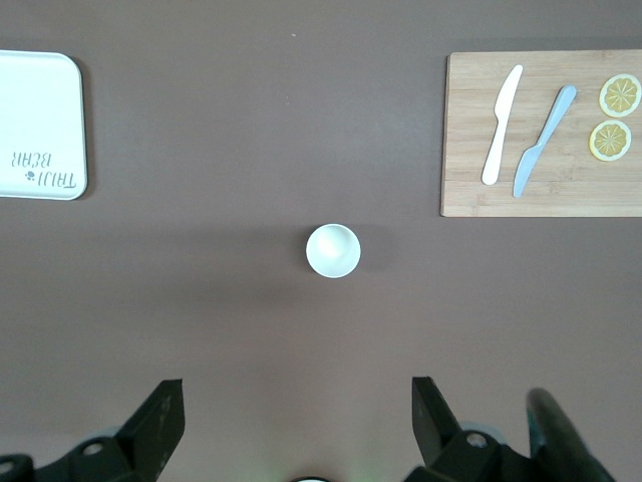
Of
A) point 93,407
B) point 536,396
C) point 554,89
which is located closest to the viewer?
point 536,396

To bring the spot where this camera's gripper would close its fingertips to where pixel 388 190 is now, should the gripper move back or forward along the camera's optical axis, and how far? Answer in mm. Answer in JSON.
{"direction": "forward", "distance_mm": 442}

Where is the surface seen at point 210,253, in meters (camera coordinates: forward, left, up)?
(0.634, 0.185, -0.018)

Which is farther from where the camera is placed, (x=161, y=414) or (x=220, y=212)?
(x=220, y=212)

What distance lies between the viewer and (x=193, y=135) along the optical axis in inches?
23.68

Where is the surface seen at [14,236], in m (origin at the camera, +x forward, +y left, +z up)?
(0.641, 0.515, 0.010)

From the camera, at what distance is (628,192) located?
1.917 ft

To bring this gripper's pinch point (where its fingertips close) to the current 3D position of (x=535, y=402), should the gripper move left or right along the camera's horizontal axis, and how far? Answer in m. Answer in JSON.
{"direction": "right", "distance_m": 0.075}

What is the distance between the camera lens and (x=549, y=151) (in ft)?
1.887

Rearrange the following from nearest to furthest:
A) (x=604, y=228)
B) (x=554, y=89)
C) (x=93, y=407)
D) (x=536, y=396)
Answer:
(x=536, y=396)
(x=554, y=89)
(x=604, y=228)
(x=93, y=407)

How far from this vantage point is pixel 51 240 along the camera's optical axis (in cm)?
64.0

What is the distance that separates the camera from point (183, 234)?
630 millimetres

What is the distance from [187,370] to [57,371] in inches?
9.26

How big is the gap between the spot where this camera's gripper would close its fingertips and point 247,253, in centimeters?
48.3

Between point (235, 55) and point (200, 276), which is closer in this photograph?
point (235, 55)

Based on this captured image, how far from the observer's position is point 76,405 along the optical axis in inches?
27.28

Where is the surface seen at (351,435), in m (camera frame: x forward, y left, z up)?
(0.683, -0.050, -0.340)

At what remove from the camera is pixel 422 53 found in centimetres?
56.8

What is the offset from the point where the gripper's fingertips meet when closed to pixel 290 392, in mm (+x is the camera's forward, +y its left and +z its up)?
(508, 47, -200)

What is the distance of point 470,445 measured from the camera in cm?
10.1

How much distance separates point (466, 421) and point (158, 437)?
0.668 metres

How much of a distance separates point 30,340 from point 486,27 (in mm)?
900

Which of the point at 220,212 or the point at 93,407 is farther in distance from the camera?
the point at 93,407

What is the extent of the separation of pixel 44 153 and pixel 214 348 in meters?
0.415

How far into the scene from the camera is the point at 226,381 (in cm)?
67.3

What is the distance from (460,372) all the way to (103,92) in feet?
2.396

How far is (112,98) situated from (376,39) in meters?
0.412
